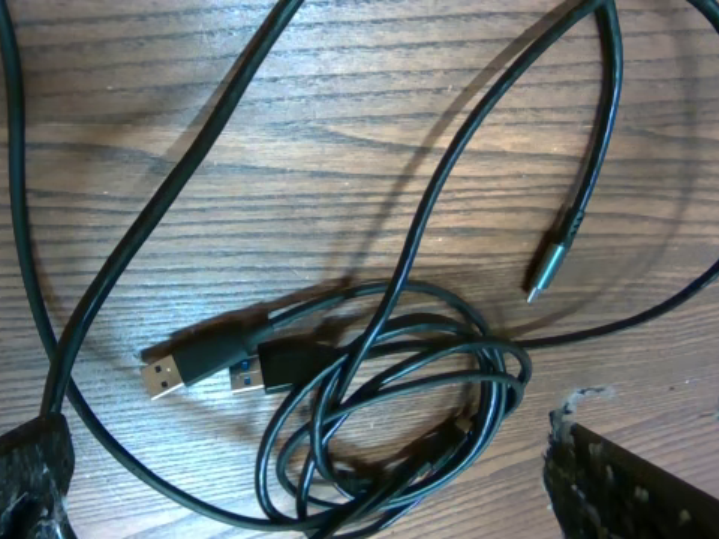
Question: Next: the surface at (x=231, y=166) or the surface at (x=483, y=175), which is closer to the camera?
[A] the surface at (x=231, y=166) [B] the surface at (x=483, y=175)
Answer: A

Question: Next: the surface at (x=26, y=75) or the surface at (x=93, y=505), which is closer to the camera?
[A] the surface at (x=26, y=75) [B] the surface at (x=93, y=505)
Answer: A

Question: Next: the surface at (x=113, y=211) or the surface at (x=581, y=77), which is closer to the camera?
[A] the surface at (x=581, y=77) [B] the surface at (x=113, y=211)
Answer: B

Question: Guess how far the surface at (x=53, y=360) is from the lens.
[A] 8 cm [B] 15 cm
Answer: B

Question: Find the real distance, not the image one, between the surface at (x=26, y=75) and the surface at (x=483, y=175).
[A] 15 cm [B] 8 cm
Answer: A

Question: What is the direct line distance between the surface at (x=581, y=77) and the surface at (x=53, y=360)?
[A] 10 cm [B] 14 cm [C] 21 cm [D] 7 cm
Answer: C

